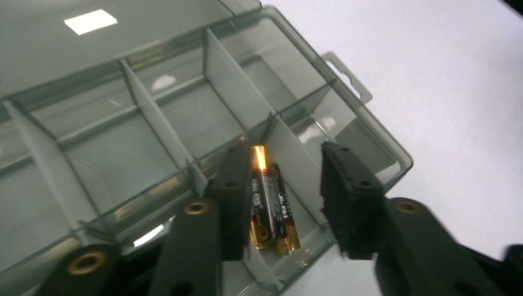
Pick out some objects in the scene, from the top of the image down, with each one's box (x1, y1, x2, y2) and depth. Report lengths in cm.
1. clear plastic compartment box: [0, 7, 412, 295], 15.0 cm
2. black and gold battery: [252, 146, 286, 243], 13.1 cm
3. black and gold battery: [271, 163, 301, 254], 13.6 cm
4. black and gold battery: [249, 196, 269, 249], 13.7 cm

